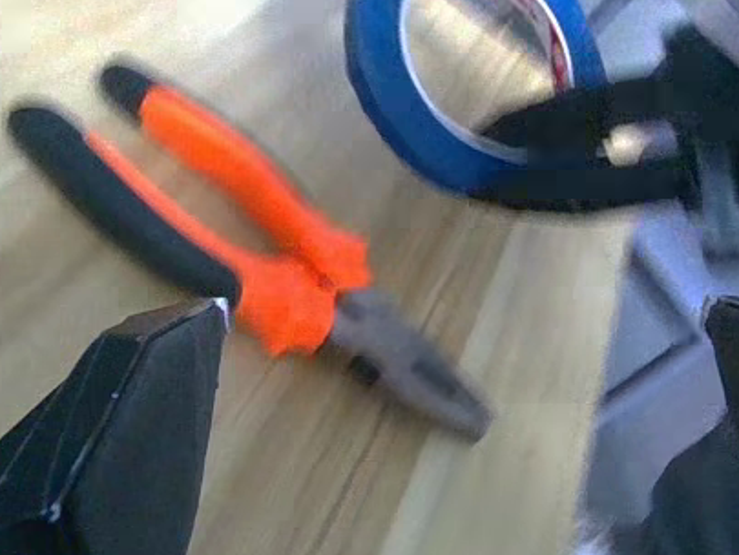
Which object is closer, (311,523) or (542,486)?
(311,523)

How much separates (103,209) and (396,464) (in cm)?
10.9

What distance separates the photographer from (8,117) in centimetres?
21.5

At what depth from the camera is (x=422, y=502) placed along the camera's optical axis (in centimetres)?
20.5

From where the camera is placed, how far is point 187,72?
0.876 ft

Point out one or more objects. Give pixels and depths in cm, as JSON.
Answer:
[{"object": "tape", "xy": [393, 41], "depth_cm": 23.7}, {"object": "pliers", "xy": [247, 278], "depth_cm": 20.4}]

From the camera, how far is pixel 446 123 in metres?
0.240

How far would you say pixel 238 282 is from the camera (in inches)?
7.96

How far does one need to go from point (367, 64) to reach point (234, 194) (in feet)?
0.198

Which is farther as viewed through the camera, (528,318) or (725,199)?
(528,318)

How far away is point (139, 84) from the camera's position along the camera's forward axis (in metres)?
0.239

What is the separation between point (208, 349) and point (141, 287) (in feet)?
0.377

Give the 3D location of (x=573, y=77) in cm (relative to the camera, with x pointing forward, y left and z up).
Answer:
(26.3, -7.6, 7.5)

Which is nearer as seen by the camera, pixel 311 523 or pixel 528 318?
pixel 311 523

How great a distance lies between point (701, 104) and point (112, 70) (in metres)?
0.187

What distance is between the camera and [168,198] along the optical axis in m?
0.227

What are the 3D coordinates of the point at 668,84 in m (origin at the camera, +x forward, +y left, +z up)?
(0.209, -0.090, 0.058)

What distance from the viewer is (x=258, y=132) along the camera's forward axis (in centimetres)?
26.5
